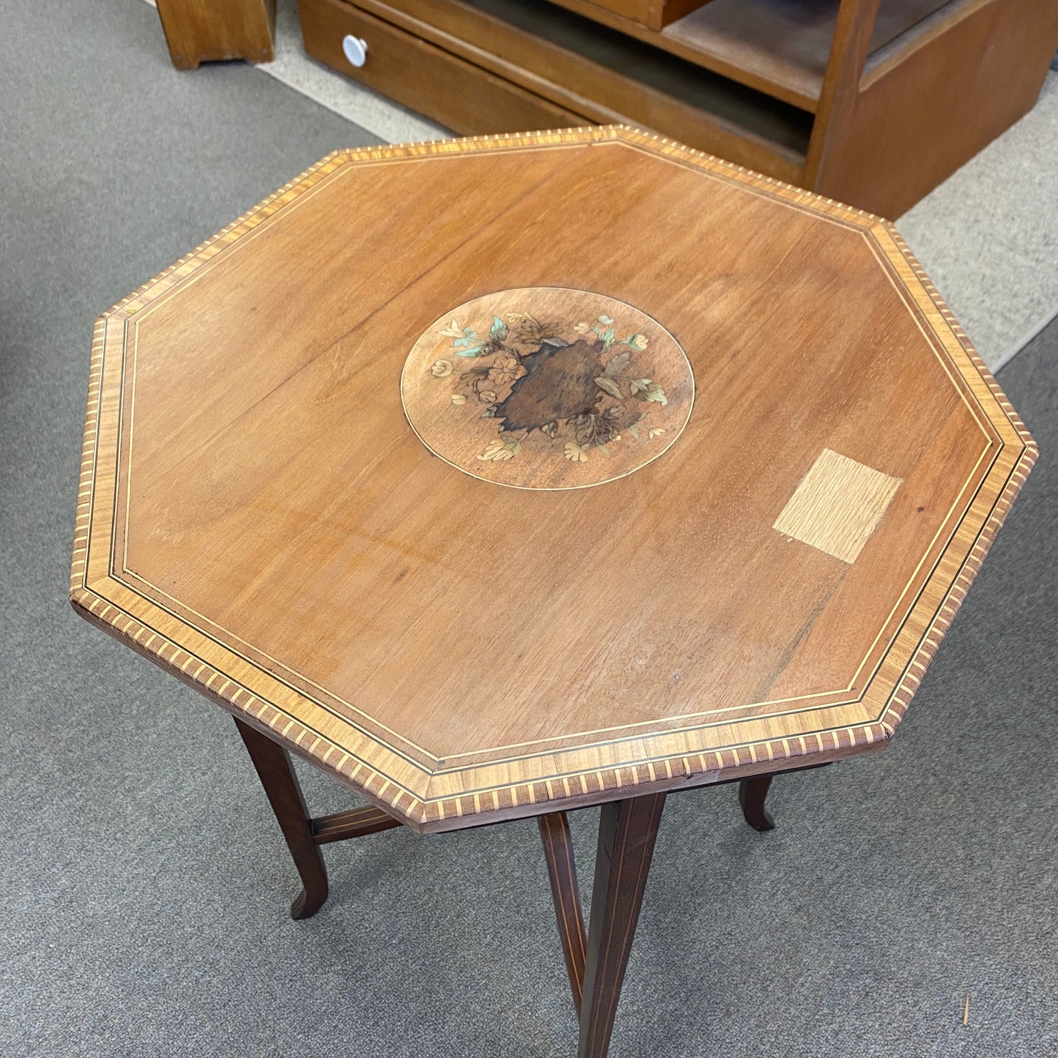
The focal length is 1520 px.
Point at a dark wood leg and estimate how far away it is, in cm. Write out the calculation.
Location: (290, 817)
Edges: (247, 724), (320, 908)
Size in pixels = sqrt((320 - 247)^2 + (908 - 724)^2) = 198 px
Physical size ≈ 14.2 cm
Distance from the camera = focal length * physical size / size in pixels = 1520 * 14.2 / 198 = 109.0 cm
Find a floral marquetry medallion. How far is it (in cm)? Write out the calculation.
Location: (547, 389)
Edges: (401, 384), (693, 390)
Size in pixels = sqrt((693 - 401)^2 + (390 - 384)^2) = 292 px
Physical size ≈ 19.3 cm
Distance from the camera = focal length * physical size / size in pixels = 1520 * 19.3 / 292 = 100.5 cm
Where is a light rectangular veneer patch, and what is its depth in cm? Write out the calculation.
Location: (837, 504)
Edges: (787, 535), (888, 474)
Size in pixels = sqrt((888 - 787)^2 + (535 - 474)^2) = 118 px
Physical size ≈ 7.2 cm
Distance from the camera = focal length * physical size / size in pixels = 1520 * 7.2 / 118 = 92.7 cm
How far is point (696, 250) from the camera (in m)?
1.089
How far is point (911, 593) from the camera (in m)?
0.884
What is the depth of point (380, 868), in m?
1.243
